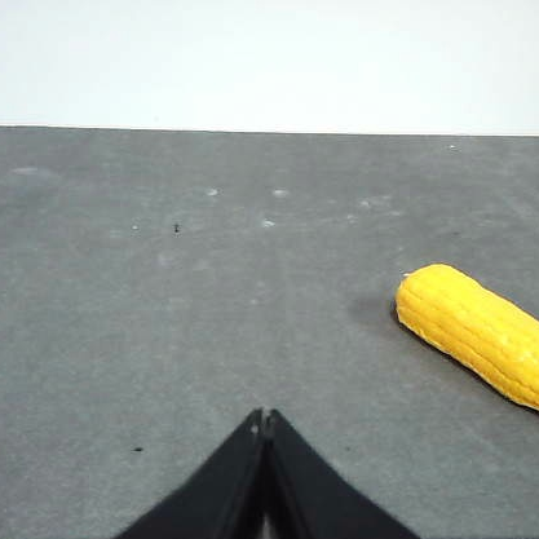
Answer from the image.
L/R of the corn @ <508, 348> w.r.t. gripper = Right.
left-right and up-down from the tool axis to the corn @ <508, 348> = 12.8 cm to the right, then 5.5 cm down.
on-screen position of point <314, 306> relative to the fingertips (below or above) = Above.
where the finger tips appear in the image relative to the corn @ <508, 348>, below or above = Below.
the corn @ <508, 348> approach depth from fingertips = 16.7 cm.
